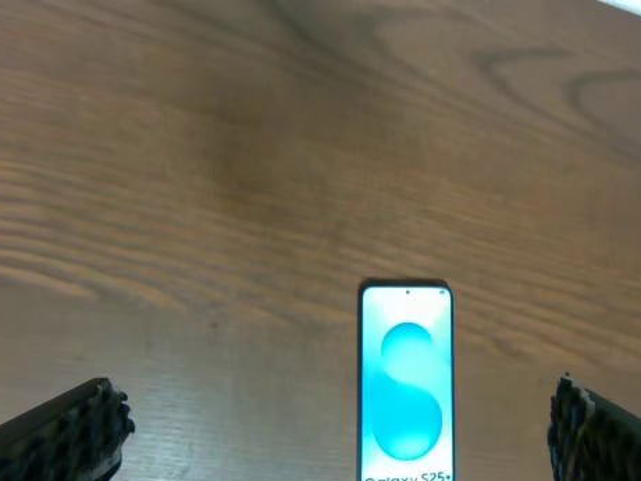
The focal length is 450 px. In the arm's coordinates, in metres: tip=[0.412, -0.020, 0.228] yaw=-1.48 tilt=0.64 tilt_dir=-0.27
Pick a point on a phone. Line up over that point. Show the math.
Phone: at (408, 389)
Spot straight below the gripper: (255, 341)
Gap right in the picture ≈ 0.113 m
Gap up in the picture ≈ -0.035 m
Picture right, in the arm's axes = (cos(yaw), sin(yaw)) = (cos(-1.48), sin(-1.48)) = (0.091, -0.996)
Picture up, in the arm's axes = (-sin(yaw), cos(yaw)) = (0.996, 0.091)
Move = gap right * picture right + gap up * picture up = 0.113 * (0.091, -0.996) + (-0.035) * (0.996, 0.091) = (-0.025, -0.116) m
Target = tip + move = (0.412, -0.020) + (-0.025, -0.116) = (0.387, -0.136) m
Distance to move = sqrt((-0.025)^2 + (-0.116)^2) = 0.119 m
Lined up before the move (within 0.02 m)? 0.119 >= 0.02, so no
